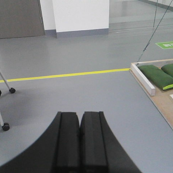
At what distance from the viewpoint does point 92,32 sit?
3265 millimetres

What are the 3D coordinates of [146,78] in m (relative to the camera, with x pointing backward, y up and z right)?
(-1.725, 0.082, 0.567)

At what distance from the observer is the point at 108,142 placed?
99 millimetres

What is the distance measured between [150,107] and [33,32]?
2.748m

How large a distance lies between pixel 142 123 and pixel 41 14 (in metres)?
2.768

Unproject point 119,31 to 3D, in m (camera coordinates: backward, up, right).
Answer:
(-3.388, 1.054, 0.626)

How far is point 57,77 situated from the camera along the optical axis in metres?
2.015

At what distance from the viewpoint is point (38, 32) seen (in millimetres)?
3419

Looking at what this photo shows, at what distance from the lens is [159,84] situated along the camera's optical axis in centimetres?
167.9

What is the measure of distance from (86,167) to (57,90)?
1730 mm

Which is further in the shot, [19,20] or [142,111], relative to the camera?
[19,20]

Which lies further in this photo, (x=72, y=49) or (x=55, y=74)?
(x=72, y=49)

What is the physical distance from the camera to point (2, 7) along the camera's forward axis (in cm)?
312.2

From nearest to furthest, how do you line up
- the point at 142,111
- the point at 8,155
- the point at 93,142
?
1. the point at 93,142
2. the point at 8,155
3. the point at 142,111

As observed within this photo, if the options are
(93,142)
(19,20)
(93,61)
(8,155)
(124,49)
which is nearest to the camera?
(93,142)

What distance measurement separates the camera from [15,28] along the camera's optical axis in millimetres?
3351

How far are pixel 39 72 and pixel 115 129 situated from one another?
124.1 centimetres

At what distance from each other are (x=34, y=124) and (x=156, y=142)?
35.08 inches

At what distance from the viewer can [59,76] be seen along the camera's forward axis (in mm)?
2021

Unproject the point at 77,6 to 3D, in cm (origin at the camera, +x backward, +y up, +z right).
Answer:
(-301.3, 136.8, -15.8)

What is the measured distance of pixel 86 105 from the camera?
156.8cm

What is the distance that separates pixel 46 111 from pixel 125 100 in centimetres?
69.4
